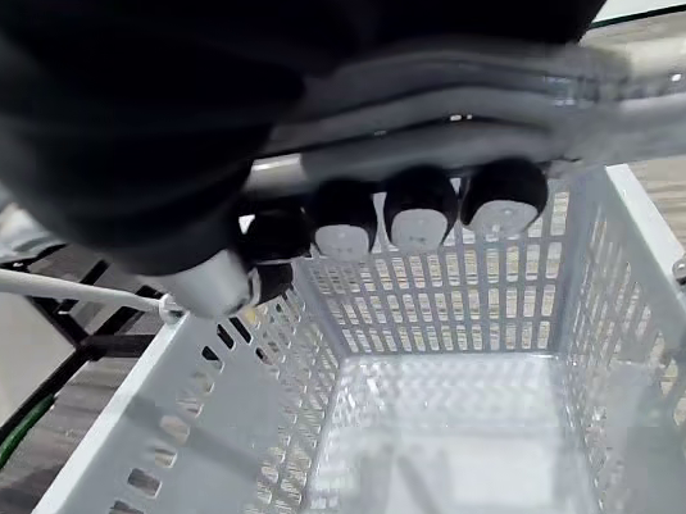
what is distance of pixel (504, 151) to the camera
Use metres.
around 0.076 metres
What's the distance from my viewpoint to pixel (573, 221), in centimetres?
around 24.9 centimetres
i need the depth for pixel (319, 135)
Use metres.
around 0.079 metres
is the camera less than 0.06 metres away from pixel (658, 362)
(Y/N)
N
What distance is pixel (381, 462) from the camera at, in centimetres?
around 33.0 centimetres
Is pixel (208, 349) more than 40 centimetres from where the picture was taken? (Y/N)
N
